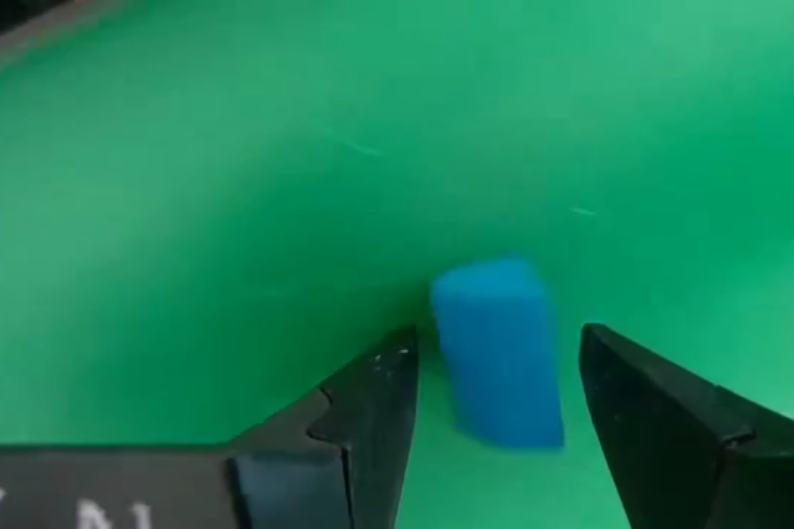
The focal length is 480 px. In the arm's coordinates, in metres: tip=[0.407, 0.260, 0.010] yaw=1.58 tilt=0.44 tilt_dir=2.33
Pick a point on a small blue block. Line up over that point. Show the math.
Small blue block: pixel (494, 353)
Where the gripper would land: (499, 351)
Error right in the image ≈ -0.005 m
Error up in the image ≈ 0.002 m
Image right, in the arm's axes = (cos(yaw), sin(yaw)) = (cos(1.58), sin(1.58)) = (-0.009, 1.000)
Image up, in the arm's axes = (-sin(yaw), cos(yaw)) = (-1.000, -0.009)
Move = error right · image right + error up · image up = -0.005 · (-0.009, 1.000) + 0.002 · (-1.000, -0.009) = (-0.002, -0.005) m
Goal = tip + move = (0.407, 0.260) + (-0.002, -0.005) = (0.405, 0.255) m
Length of the move = √((-0.002)² + (-0.005)²) = 0.005 m
Lined up before moving (within 0.02 m)? 0.005 < 0.02, so yes
